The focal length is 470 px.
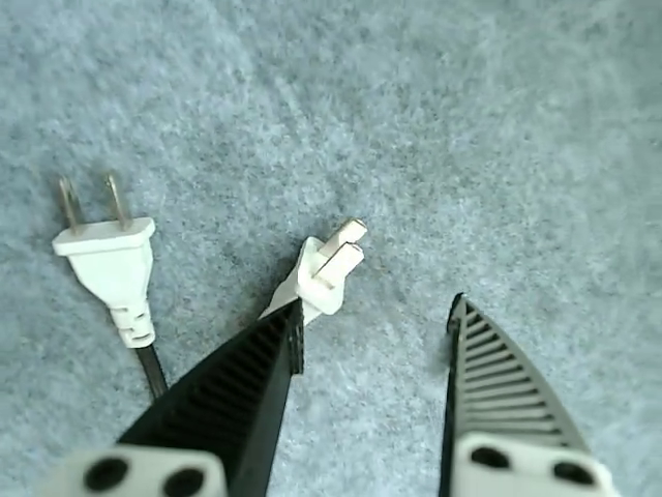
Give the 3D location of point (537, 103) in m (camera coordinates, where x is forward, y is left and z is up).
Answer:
(0.123, -0.054, 0.038)

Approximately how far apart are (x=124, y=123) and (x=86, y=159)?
0.60 inches

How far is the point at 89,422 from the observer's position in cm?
16.5

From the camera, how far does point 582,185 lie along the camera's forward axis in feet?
0.43

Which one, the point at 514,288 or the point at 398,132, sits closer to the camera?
the point at 398,132

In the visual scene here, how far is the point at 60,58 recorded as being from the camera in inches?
4.57

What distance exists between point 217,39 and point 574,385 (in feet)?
0.51

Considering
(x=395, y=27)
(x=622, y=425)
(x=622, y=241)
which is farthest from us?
(x=622, y=425)

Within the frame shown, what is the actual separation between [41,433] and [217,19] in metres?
0.15

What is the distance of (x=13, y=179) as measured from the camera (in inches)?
5.07

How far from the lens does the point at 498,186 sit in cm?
13.2

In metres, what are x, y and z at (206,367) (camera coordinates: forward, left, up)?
(0.101, 0.027, -0.025)

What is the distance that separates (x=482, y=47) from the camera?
0.12 meters

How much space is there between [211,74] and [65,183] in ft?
0.17

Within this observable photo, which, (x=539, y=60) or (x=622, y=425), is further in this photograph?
(x=622, y=425)

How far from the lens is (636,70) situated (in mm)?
120

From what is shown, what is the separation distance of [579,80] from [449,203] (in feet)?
0.15

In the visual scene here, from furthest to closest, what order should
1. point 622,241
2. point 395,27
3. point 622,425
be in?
point 622,425 → point 622,241 → point 395,27

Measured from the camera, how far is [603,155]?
0.13 m

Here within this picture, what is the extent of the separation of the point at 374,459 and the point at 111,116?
144 mm

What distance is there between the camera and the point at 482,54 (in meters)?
0.12

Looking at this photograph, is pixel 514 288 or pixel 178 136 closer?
pixel 178 136

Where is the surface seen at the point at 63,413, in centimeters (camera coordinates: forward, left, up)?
(16.3, 9.3, -5.7)
